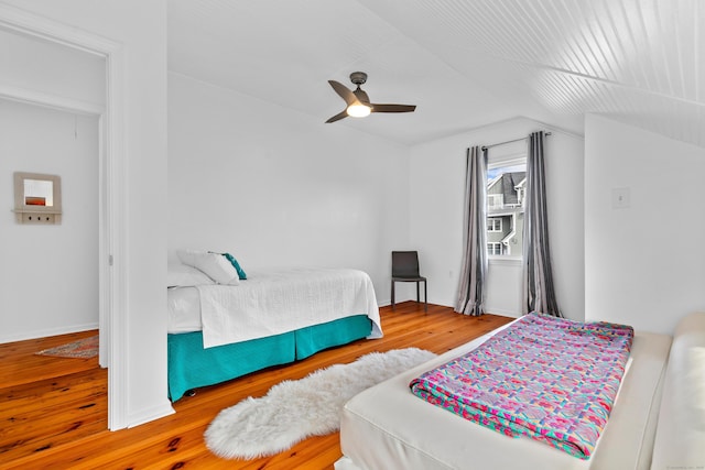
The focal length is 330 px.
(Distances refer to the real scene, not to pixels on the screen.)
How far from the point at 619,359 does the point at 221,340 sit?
2.36m

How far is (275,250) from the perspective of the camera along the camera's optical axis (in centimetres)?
398

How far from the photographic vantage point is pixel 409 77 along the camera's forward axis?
324 centimetres

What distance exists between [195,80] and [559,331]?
3.79 metres

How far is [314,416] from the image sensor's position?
1927 millimetres

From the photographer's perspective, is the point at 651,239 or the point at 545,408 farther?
the point at 651,239

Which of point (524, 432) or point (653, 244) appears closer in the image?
point (524, 432)

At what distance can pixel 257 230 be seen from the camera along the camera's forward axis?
382cm

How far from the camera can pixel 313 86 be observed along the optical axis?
3492 mm

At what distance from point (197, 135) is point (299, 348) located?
2.34 m

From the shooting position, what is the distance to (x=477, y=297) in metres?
4.66

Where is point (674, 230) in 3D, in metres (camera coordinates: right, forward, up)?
(2.22, 2.29, 0.03)

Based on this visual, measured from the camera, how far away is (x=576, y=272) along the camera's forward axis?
12.9 ft

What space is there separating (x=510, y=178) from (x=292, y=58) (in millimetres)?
3367

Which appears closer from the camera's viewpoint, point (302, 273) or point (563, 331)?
point (563, 331)

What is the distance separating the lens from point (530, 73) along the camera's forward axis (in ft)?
7.25

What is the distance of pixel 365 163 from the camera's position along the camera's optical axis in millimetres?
5027

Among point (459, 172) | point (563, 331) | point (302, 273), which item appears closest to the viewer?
point (563, 331)

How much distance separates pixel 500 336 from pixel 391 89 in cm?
269

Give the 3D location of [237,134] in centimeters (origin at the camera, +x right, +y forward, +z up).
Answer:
(-127, 368, 111)

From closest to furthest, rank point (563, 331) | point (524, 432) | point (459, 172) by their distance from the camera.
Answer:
point (524, 432) → point (563, 331) → point (459, 172)

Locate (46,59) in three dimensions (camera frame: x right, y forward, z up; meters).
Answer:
(-2.51, 2.72, 1.44)

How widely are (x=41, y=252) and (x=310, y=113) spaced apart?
3375mm
